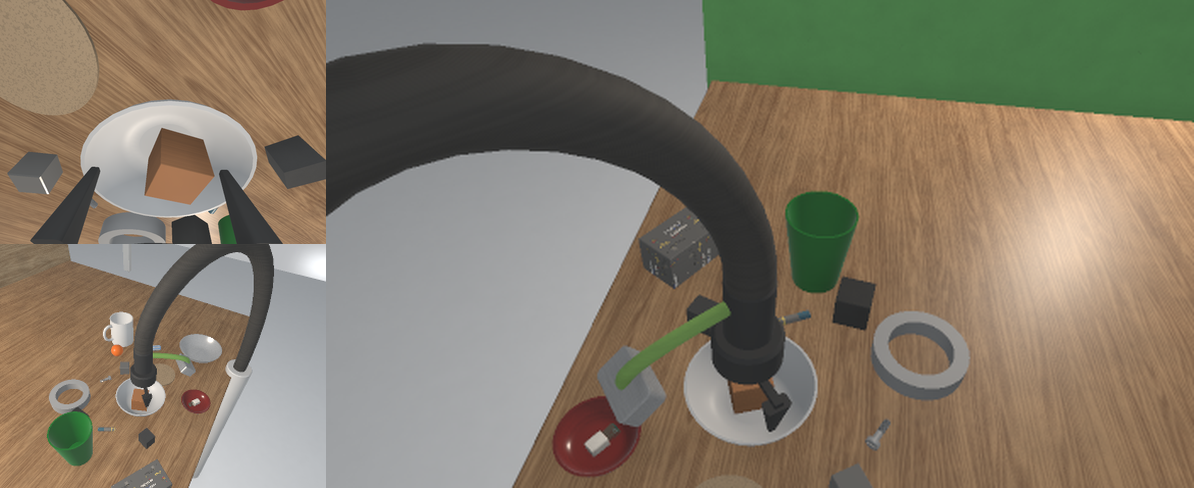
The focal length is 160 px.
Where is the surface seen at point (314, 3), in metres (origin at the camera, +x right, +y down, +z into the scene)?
(0.096, -0.075, 0.100)

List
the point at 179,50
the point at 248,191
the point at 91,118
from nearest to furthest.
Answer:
the point at 179,50 < the point at 91,118 < the point at 248,191

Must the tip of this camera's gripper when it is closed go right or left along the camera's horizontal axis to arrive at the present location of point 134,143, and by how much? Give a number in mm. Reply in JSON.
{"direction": "left", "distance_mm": 27}

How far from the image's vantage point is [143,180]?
7.15 inches

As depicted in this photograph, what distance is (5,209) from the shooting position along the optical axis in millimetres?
248

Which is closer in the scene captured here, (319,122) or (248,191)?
(319,122)

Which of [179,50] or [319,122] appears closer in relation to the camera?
[179,50]

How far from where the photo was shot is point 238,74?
0.414 ft

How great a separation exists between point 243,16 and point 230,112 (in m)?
0.074

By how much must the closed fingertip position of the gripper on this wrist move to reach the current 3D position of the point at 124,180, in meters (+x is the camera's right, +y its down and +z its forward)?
(-0.040, 0.024, 0.043)

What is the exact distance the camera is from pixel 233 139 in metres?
0.132

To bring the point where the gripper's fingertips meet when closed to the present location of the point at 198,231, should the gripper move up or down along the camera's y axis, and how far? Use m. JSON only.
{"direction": "down", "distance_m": 0.122}

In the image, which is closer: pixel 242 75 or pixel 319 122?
pixel 242 75

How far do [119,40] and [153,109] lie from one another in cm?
5.5

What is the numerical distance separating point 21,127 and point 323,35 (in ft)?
0.868

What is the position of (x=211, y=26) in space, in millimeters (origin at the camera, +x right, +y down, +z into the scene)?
(33, -65, 108)

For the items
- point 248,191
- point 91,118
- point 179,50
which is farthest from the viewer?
point 248,191

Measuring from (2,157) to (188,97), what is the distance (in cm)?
22.0

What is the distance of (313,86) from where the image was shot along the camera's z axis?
0.131 m

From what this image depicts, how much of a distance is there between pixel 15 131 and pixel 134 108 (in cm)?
14.8

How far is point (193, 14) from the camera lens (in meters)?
0.104

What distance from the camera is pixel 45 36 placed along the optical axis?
0.108m

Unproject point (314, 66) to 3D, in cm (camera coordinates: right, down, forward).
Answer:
(11.7, -4.3, 12.2)

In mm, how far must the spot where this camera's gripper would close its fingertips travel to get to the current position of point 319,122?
159

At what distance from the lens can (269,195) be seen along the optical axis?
0.726ft

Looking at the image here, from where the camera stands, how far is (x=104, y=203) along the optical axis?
0.774 feet

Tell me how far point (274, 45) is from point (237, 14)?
0.036m
